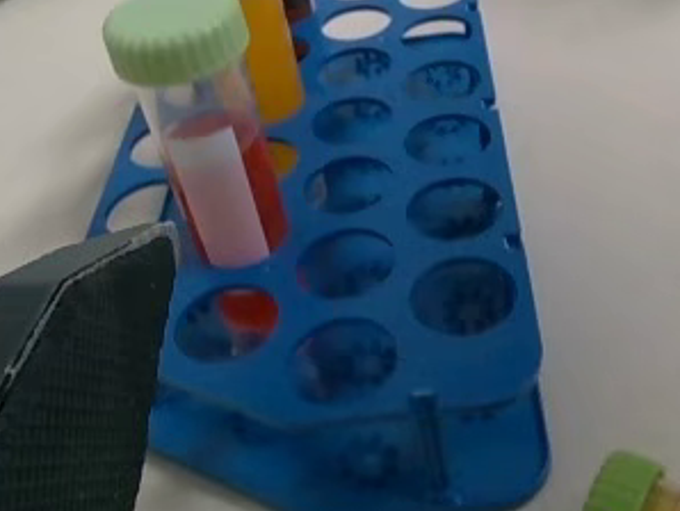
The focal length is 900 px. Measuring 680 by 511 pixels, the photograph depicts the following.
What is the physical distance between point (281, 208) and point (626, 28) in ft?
0.703

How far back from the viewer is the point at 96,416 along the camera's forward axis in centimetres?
8.1

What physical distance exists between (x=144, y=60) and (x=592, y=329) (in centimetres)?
14.9

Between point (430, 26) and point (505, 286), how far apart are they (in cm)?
15.4

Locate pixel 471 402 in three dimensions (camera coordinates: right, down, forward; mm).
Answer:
(29, 32, 202)

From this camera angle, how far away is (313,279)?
251 millimetres

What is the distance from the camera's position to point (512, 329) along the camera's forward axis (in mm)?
217

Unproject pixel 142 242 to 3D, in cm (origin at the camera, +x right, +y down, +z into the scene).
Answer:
(-2.0, -0.1, 9.3)

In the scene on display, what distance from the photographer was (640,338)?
260 mm

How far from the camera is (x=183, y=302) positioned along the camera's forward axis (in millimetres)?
248

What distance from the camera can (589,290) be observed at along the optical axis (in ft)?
0.914

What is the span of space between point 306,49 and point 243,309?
0.138 metres

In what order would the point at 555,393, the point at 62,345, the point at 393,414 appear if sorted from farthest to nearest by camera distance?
the point at 555,393 > the point at 393,414 > the point at 62,345

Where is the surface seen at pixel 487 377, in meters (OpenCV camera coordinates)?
(0.034, 0.028, 0.207)

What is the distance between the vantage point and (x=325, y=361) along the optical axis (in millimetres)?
232

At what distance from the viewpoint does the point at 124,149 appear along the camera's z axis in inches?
12.66

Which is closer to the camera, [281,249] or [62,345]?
[62,345]

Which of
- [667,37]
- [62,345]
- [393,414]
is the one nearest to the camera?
[62,345]

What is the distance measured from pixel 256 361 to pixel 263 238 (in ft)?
0.131

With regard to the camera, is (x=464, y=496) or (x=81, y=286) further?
(x=464, y=496)

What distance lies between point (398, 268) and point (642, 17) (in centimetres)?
22.4

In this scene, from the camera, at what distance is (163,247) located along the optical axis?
0.318ft

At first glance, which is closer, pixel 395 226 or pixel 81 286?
pixel 81 286
